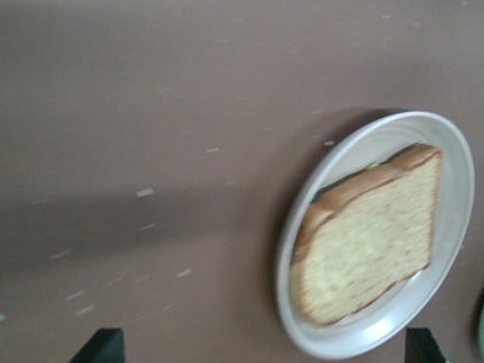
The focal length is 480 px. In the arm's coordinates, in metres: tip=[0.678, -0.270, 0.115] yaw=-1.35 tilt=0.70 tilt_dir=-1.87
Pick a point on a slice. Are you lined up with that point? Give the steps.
Slice: pixel (367, 231)
Going straight down, the gripper lands at: (140, 201)
Gap right in the picture ≈ 0.151 m
Gap up in the picture ≈ -0.068 m
Picture right, in the arm's axes = (cos(yaw), sin(yaw)) = (cos(-1.35), sin(-1.35)) = (0.219, -0.976)
Picture up, in the arm's axes = (-sin(yaw), cos(yaw)) = (0.976, 0.219)
Move = gap right · picture right + gap up · picture up = 0.151 · (0.219, -0.976) + (-0.068) · (0.976, 0.219) = (-0.033, -0.162) m
Goal = tip + move = (0.678, -0.270) + (-0.033, -0.162) = (0.645, -0.432) m
Distance to move = √((-0.033)² + (-0.162)²) = 0.165 m
Lined up (within 0.02 m)? 0.165 ≥ 0.02, so no
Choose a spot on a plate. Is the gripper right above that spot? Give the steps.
Plate: pixel (381, 139)
Going straight down, the gripper lands at: (140, 201)
Gap right in the picture ≈ 0.169 m
Gap up in the picture ≈ -0.002 m
Picture right, in the arm's axes = (cos(yaw), sin(yaw)) = (cos(-1.35), sin(-1.35)) = (0.219, -0.976)
Picture up, in the arm's axes = (-sin(yaw), cos(yaw)) = (0.976, 0.219)
Move = gap right · picture right + gap up · picture up = 0.169 · (0.219, -0.976) + (-0.002) · (0.976, 0.219) = (0.035, -0.165) m
Goal = tip + move = (0.678, -0.270) + (0.035, -0.165) = (0.713, -0.435) m
Distance to move = √(0.035² + (-0.165)²) = 0.169 m
Lined up (within 0.02 m)? 0.169 ≥ 0.02, so no
